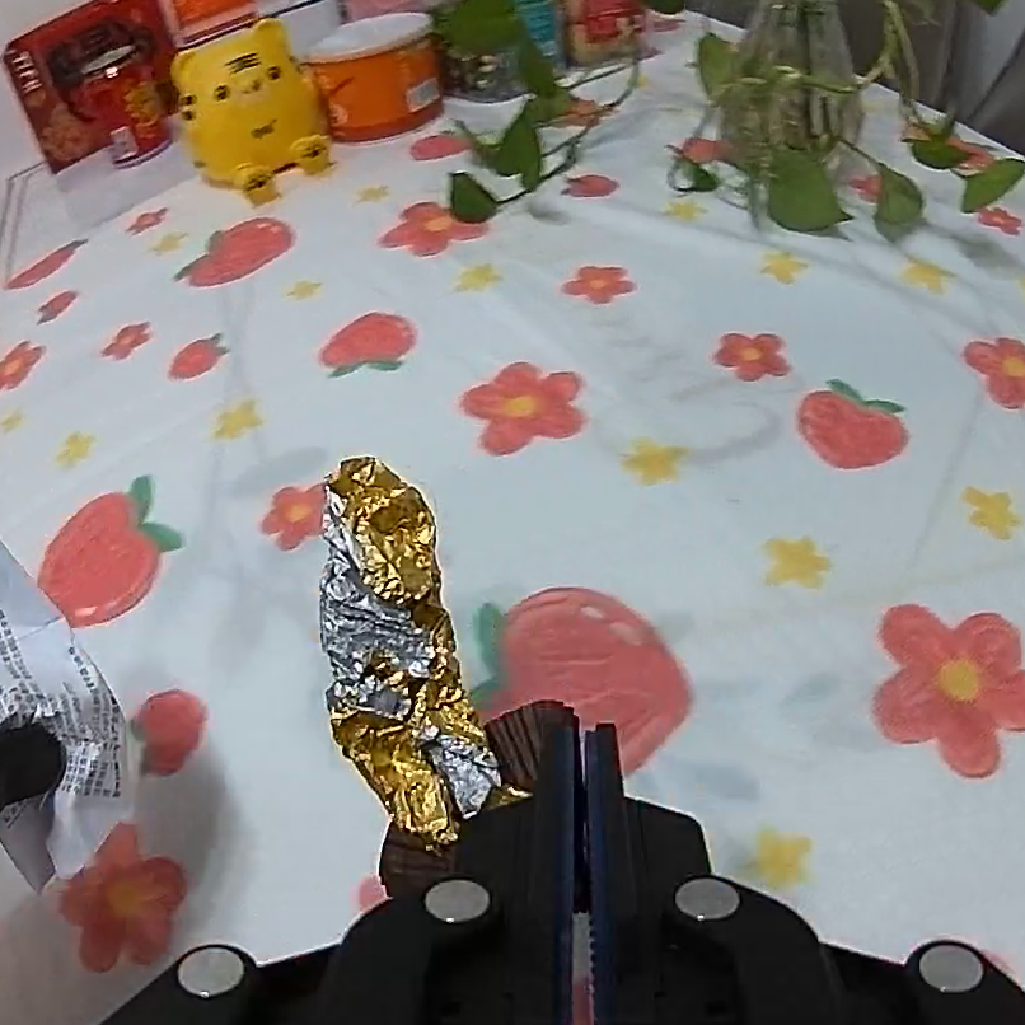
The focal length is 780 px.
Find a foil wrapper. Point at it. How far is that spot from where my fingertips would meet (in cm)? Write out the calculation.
Where the fingertips would meet: at (578, 766), depth ~ 12.9 cm
Foil wrapper: at (391, 650), depth ~ 12.5 cm
Ahead = object depth - fingertip depth = 12.5 - 12.9 = -0.4 cm
Right of the fingertips ~ -3.1 cm
Down from the fingertips ~ -2.0 cm
Distance = sqrt(ahead**2 + right**2 + down**2) = sqrt((-0.4)**2 + (-3.1)**2 + (-2.0)**2) = 3.7 cm
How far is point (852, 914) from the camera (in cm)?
20.8
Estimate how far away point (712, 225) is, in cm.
42.1
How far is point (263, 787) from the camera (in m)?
0.247
